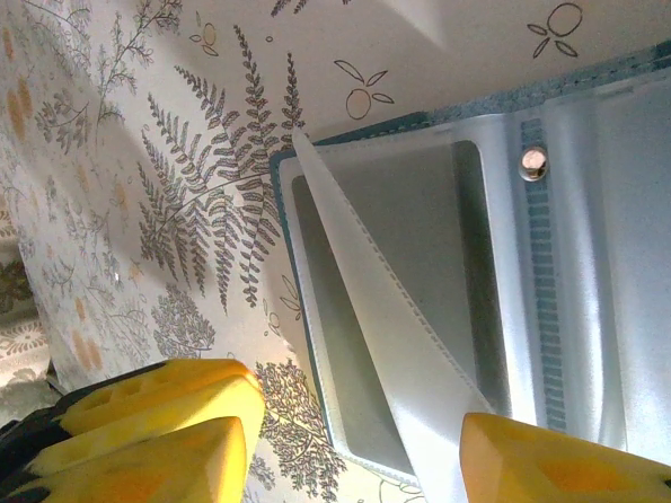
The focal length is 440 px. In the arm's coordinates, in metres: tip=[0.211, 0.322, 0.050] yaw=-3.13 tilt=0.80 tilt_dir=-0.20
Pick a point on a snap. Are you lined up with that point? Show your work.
Snap: at (533, 161)
Spot straight below the gripper: (399, 407)
Gap right in the image ≈ 0.022 m
Gap up in the image ≈ 0.057 m
Image right, in the arm's axes = (cos(yaw), sin(yaw)) = (cos(-3.13), sin(-3.13)) = (-1.000, -0.012)
Image up, in the arm's axes = (-sin(yaw), cos(yaw)) = (0.012, -1.000)
Move = gap right × image right + gap up × image up = 0.022 × (-1.000, -0.012) + 0.057 × (0.012, -1.000) = (-0.021, -0.057) m
Goal = tip + move = (0.211, 0.322) + (-0.021, -0.057) = (0.190, 0.265) m
Distance to move = √((-0.021)² + (-0.057)²) = 0.061 m
Lined up (within 0.02 m)? 0.061 ≥ 0.02, so no
